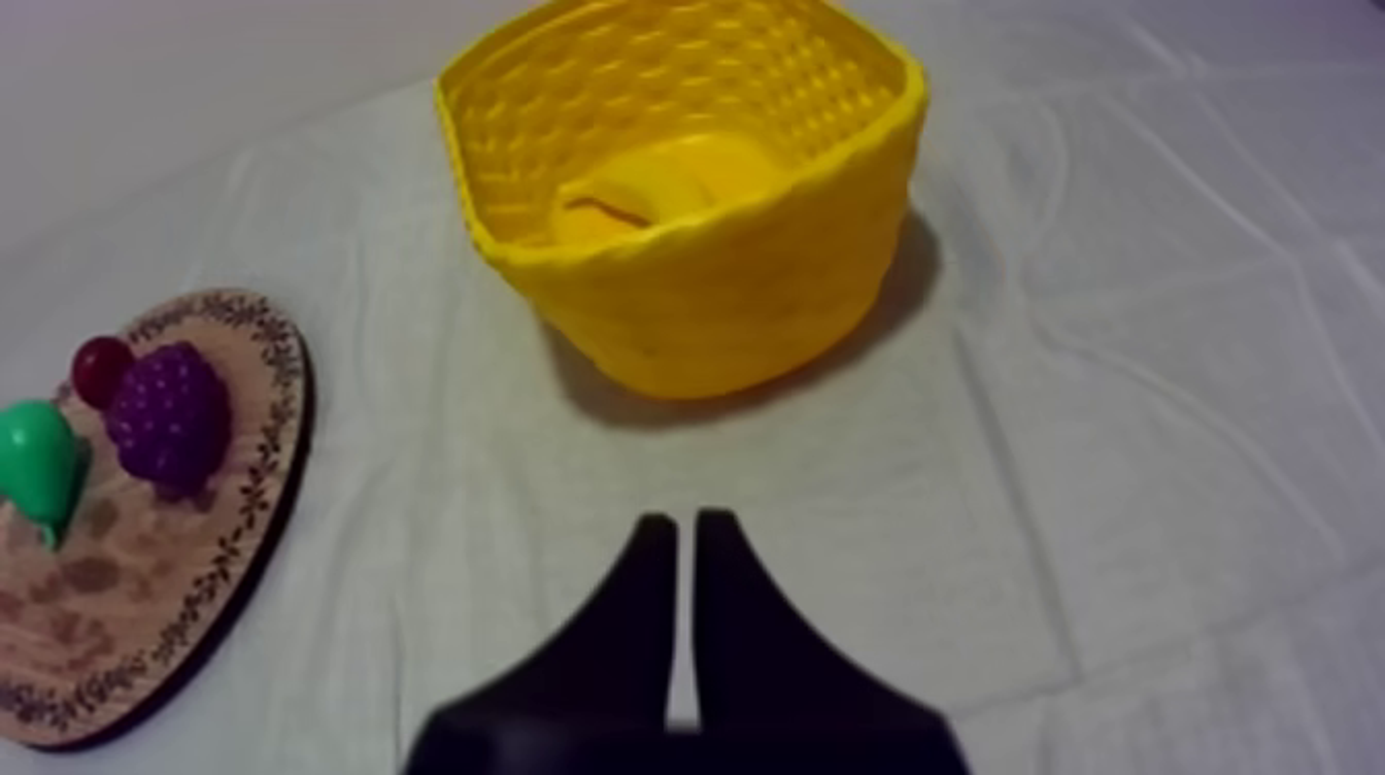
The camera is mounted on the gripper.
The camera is 9.9 inches above the table.
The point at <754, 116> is 0.7 inches above the table.
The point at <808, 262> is 2.5 inches above the table.
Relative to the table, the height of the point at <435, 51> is 0.7 inches.
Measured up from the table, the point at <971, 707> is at 0.0 inches.
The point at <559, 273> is 3.7 inches above the table.
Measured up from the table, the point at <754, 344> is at 1.3 inches.
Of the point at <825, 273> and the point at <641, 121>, the point at <641, 121> is lower.
